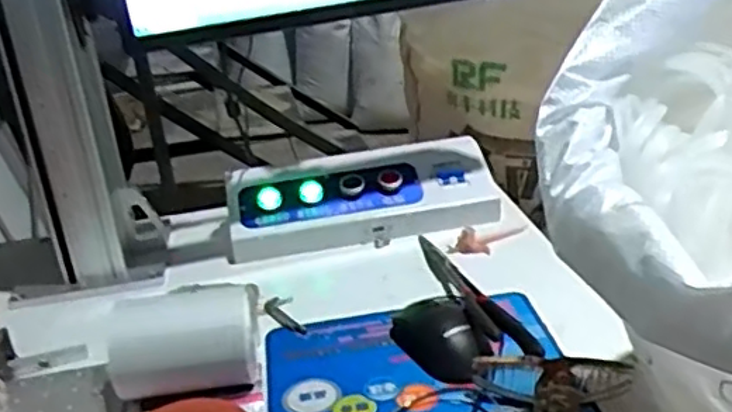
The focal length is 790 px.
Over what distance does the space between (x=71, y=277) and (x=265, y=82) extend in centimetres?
135.0

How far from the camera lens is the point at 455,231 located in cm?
85.3

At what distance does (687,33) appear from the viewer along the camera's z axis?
1.452 feet

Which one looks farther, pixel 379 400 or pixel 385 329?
pixel 385 329

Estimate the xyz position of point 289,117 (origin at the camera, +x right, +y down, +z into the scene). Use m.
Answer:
(-0.201, -0.233, 2.059)

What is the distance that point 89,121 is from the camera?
815 mm

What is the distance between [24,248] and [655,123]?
27.00 inches

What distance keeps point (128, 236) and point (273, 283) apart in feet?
0.57

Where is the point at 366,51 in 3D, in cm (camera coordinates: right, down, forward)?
(0.2, -51.1, 259.2)

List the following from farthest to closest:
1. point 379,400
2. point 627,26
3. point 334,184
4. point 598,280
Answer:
1. point 334,184
2. point 379,400
3. point 627,26
4. point 598,280

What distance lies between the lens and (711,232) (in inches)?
13.82

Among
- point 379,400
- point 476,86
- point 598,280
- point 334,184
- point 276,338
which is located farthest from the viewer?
point 476,86

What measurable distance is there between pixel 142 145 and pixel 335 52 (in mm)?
1351

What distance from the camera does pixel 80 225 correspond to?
80.5 centimetres

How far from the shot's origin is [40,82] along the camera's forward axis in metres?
0.76

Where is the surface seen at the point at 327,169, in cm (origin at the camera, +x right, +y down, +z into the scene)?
(-4.4, -4.2, 89.7)

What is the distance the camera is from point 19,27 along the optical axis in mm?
742

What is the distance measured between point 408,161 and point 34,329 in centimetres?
43.4

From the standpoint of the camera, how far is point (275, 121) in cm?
208.6

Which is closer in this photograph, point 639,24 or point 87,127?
point 639,24

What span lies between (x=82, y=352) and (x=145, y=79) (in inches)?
42.01

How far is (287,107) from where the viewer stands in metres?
2.09

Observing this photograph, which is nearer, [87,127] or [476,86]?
[87,127]
